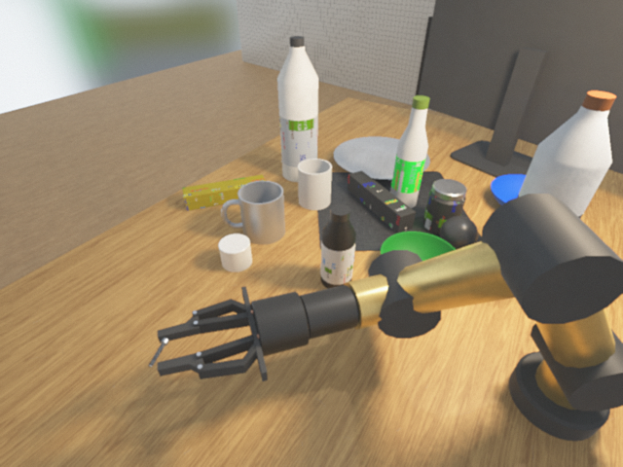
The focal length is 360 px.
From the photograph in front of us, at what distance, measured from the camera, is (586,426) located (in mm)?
404

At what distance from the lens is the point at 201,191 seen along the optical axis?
79.7 cm

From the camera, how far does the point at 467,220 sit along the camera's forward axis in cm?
65.6

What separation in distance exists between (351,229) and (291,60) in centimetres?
41.1

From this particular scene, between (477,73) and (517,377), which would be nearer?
(517,377)

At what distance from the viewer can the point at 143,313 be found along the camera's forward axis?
22.54 inches

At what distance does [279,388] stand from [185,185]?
7.819 feet

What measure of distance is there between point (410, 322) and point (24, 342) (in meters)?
0.547

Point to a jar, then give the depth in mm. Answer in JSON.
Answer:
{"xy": [444, 203], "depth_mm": 681}

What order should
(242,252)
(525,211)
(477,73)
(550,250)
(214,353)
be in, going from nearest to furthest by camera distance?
(550,250) < (525,211) < (214,353) < (242,252) < (477,73)

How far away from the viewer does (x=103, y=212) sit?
235.0cm

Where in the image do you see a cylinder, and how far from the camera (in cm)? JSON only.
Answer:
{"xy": [236, 252], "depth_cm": 62.0}

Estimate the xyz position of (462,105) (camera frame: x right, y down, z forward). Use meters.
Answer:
(0.416, -0.352, 0.999)

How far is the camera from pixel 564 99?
0.804 m

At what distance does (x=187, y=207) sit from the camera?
0.793 m

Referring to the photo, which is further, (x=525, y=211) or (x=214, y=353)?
(x=214, y=353)

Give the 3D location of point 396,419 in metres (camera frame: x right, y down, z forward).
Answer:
(0.104, 0.227, 0.443)

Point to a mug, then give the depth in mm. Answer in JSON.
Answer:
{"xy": [259, 216], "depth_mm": 665}

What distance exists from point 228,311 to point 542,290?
1.068 feet

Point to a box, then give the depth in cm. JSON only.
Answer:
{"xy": [381, 201], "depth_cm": 75.2}

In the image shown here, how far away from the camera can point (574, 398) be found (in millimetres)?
377
